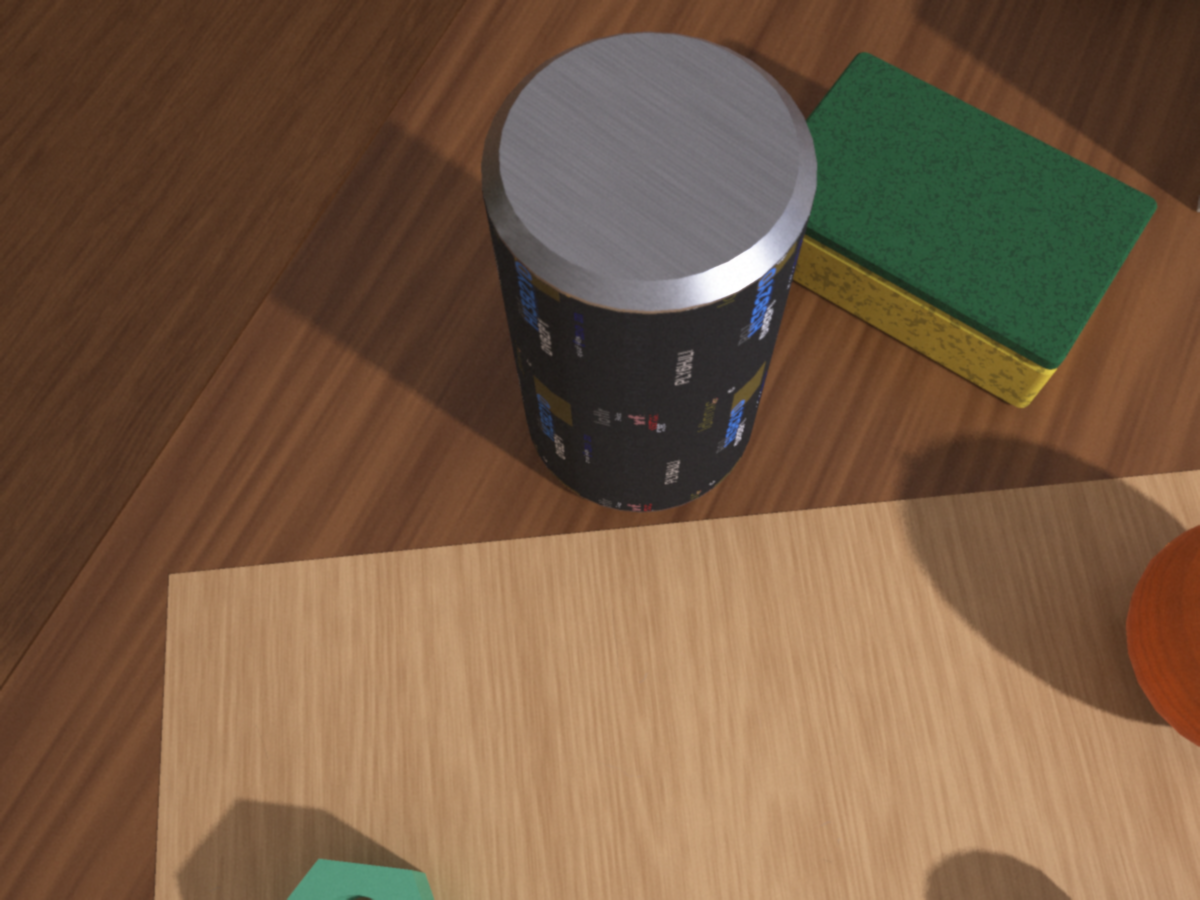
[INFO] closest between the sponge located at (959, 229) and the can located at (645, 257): The can.
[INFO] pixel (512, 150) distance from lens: 22 cm.
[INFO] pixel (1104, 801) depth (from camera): 29 cm.
